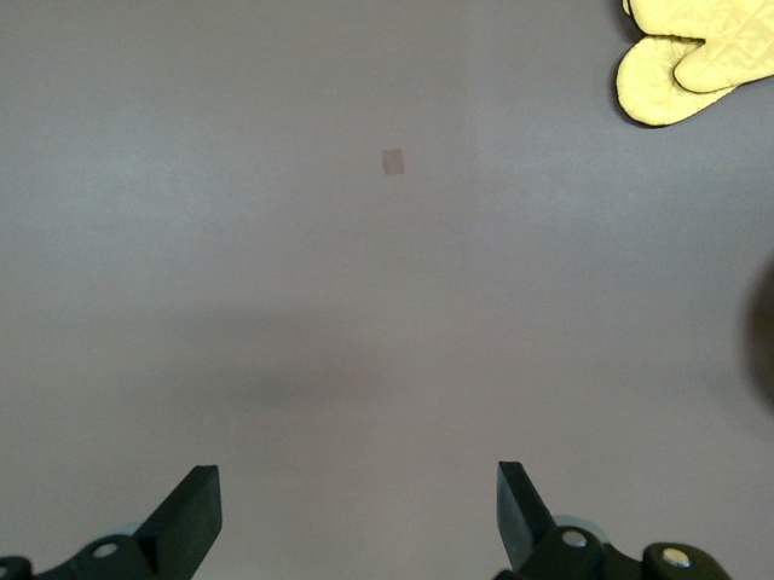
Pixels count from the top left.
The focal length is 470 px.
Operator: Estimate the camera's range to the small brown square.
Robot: Roughly 56.9 cm.
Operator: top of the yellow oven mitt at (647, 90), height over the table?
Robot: Roughly 1.5 cm.
